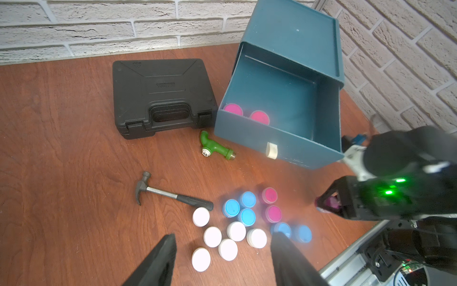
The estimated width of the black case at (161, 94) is 0.228 metres.
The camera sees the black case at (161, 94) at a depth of 0.386 metres.
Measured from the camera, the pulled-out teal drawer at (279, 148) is 0.241 metres away.
